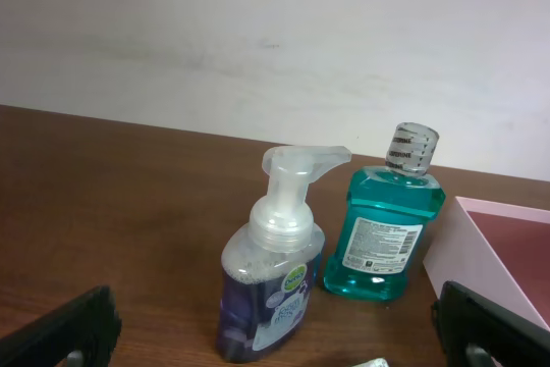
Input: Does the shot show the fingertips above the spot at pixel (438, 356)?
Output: Yes.
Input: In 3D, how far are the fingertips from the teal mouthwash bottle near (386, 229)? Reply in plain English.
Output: Distance from the fingertips to the teal mouthwash bottle near (386, 229): 19.9 centimeters.
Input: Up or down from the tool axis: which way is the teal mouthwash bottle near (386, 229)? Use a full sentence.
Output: To aim directly at the teal mouthwash bottle near (386, 229), the end effector must shift, in its own frame, down.
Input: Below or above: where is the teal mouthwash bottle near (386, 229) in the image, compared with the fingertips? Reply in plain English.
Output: In the image, the teal mouthwash bottle near (386, 229) is above the fingertips.
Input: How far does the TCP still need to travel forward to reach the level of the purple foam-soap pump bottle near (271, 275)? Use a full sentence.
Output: The fingertips would draw even with the purple foam-soap pump bottle near (271, 275) after a forward move of 8.9 centimeters.
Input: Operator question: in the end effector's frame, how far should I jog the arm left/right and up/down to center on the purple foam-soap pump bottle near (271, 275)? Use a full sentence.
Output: To center the purple foam-soap pump bottle near (271, 275) on the tool axis, the gripper moves 0.4 centimeters left and 6.9 centimeters down.
